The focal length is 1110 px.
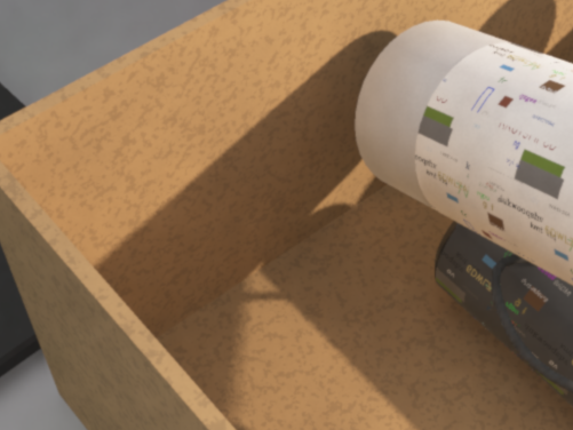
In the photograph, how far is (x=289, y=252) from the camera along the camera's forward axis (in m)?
0.549

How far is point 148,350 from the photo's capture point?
12.64 inches

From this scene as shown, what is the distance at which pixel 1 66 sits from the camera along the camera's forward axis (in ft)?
2.109

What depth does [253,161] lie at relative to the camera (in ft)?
1.583

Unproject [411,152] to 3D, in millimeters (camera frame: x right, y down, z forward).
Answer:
(49, -25, 437)

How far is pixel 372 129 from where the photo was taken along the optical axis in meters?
0.455

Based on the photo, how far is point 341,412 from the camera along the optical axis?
49.3cm

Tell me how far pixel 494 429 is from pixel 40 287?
0.690 ft

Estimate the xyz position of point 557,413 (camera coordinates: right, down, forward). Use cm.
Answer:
(12.1, 8.8, 48.8)

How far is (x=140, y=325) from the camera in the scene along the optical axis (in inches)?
12.85

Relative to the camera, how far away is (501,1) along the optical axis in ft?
1.755

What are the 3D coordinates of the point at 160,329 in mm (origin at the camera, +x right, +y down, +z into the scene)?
(-59, 54, 519)

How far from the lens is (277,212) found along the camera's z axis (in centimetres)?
52.1
